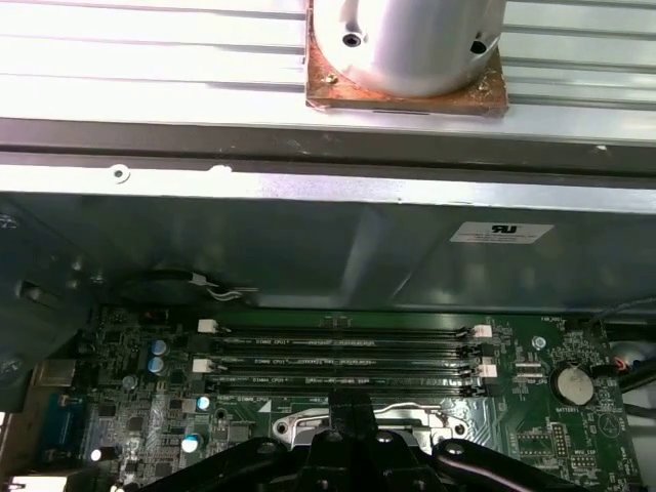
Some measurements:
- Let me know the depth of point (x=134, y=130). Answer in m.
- approximately 0.095 metres
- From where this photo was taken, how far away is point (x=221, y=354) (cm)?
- approximately 21.7 centimetres
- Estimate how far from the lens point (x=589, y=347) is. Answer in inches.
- approximately 9.3 inches
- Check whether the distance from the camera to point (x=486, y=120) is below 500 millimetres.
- yes
